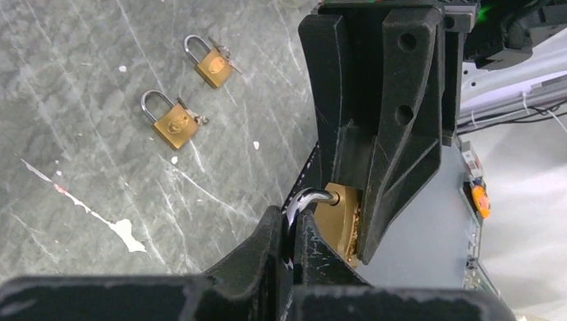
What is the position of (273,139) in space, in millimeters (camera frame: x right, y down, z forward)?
(-11, -25, 451)

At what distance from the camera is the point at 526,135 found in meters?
0.98

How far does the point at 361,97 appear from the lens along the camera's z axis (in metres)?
0.20

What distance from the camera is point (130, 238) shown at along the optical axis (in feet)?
1.01

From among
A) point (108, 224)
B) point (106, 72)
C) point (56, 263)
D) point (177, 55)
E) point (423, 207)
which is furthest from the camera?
point (423, 207)

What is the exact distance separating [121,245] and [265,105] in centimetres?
23.5

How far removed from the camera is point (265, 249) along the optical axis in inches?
3.85

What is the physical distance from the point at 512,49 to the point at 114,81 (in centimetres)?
32.9

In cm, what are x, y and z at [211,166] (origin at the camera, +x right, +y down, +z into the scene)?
(-7.5, 0.6, 38.1)

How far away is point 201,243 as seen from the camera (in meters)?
0.35

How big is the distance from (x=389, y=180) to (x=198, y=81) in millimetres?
277

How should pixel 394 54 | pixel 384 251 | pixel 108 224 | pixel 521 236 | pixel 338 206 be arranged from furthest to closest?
pixel 521 236
pixel 384 251
pixel 108 224
pixel 338 206
pixel 394 54

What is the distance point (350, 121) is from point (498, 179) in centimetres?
117.9

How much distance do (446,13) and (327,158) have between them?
8.7cm

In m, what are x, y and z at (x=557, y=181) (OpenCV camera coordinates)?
(0.866, 0.064, 1.056)

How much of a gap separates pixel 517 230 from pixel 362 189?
1.43 m

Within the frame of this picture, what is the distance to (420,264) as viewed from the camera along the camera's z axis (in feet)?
2.07

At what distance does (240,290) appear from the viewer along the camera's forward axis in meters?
0.07

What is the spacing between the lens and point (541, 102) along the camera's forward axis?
0.69m

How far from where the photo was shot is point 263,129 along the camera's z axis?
444 mm

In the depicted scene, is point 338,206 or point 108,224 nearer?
point 338,206

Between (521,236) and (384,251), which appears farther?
(521,236)

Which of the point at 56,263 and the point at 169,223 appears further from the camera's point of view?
the point at 169,223
